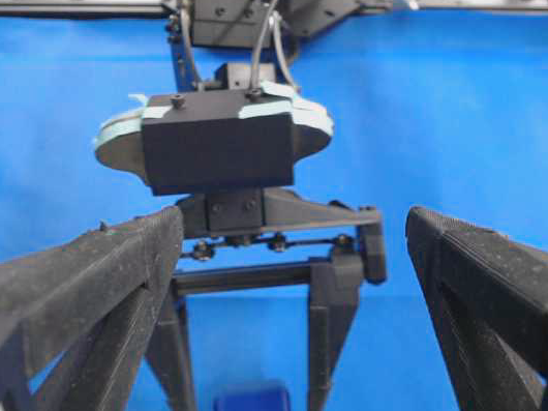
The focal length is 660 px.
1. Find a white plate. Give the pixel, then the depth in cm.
white plate not found
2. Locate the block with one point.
[252, 407]
